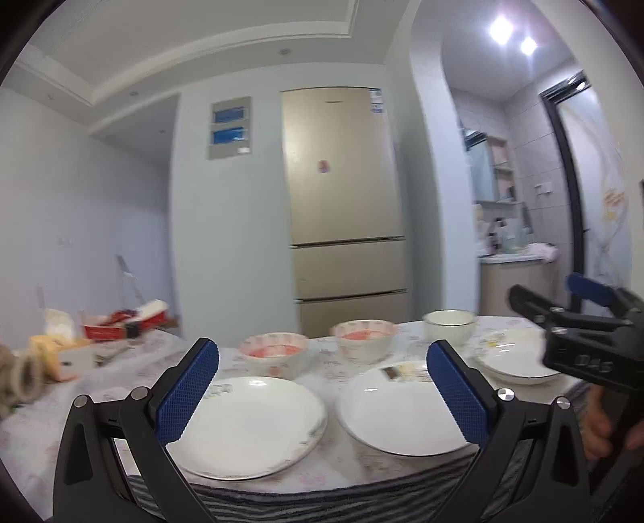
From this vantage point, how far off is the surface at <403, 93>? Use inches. 50.6 inches, roughly.
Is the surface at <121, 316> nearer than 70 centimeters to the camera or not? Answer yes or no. yes
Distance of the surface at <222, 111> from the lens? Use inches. Estimated at 57.9 inches.
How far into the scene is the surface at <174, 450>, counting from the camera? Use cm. Roughly 18.5 centimeters.
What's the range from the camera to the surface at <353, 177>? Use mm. The surface at <353, 177> sits about 1055 millimeters away.
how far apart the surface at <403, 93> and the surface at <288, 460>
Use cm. Roughly 184.3 centimeters.
